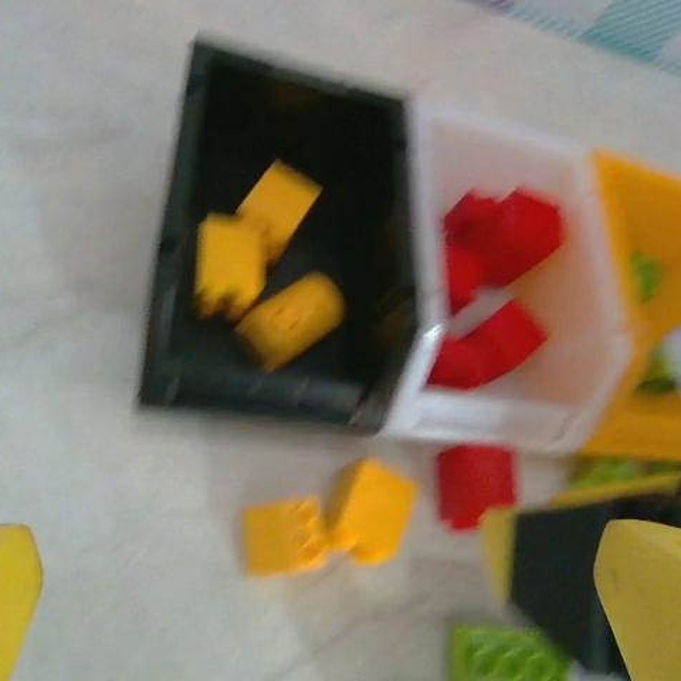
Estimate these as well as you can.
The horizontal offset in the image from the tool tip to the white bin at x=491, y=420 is 95 mm to the right.
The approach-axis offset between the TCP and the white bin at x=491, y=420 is 179 mm.
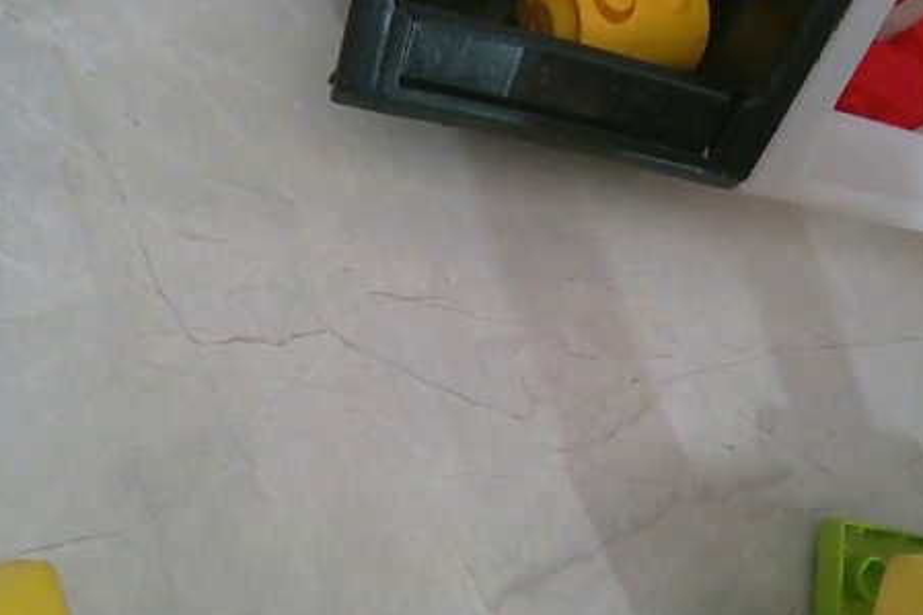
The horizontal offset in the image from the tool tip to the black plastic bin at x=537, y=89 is 19 mm to the right.
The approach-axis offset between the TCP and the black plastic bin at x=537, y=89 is 143 mm.
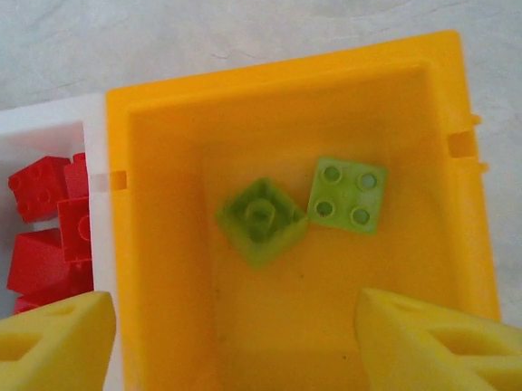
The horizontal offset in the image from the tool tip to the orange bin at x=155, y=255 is 30 mm to the left.
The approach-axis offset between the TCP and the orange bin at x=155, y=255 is 43 mm.
